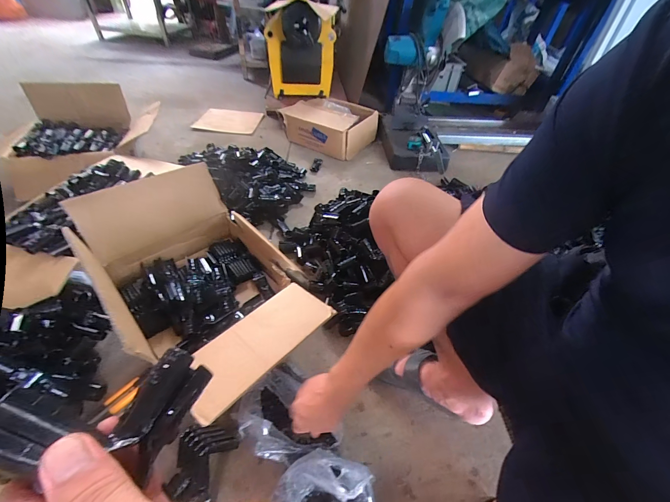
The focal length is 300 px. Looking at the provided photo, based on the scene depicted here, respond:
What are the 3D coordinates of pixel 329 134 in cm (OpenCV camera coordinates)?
(-2.3, -49.9, 129.0)

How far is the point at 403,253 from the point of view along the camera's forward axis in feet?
1.65

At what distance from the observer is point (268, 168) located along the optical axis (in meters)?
1.18

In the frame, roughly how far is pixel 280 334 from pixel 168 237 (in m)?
0.41

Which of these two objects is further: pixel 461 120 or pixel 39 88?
pixel 461 120

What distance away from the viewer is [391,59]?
55.84 inches

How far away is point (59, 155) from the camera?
3.613ft

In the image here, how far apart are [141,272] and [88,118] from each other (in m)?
1.15

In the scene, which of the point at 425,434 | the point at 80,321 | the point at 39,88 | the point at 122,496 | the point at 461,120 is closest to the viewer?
the point at 122,496

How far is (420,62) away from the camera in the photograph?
1.40 meters

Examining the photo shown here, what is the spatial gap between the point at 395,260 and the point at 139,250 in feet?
2.01

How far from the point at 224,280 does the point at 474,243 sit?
60.7cm

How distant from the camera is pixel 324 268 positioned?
2.564 ft

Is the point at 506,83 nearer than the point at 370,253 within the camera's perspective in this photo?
No

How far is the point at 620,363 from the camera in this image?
0.960ft

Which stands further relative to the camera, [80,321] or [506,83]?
[506,83]

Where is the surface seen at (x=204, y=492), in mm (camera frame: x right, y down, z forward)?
(-222, 412, 513)

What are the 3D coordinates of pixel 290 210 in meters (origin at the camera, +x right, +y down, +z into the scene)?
(-0.159, -0.143, 1.068)

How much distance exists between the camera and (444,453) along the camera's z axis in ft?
1.92

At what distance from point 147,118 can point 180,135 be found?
29.6 cm

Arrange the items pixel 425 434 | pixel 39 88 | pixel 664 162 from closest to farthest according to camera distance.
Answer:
pixel 664 162
pixel 425 434
pixel 39 88

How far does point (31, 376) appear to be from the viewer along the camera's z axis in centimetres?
57.1

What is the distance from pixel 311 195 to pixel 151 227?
0.56 m
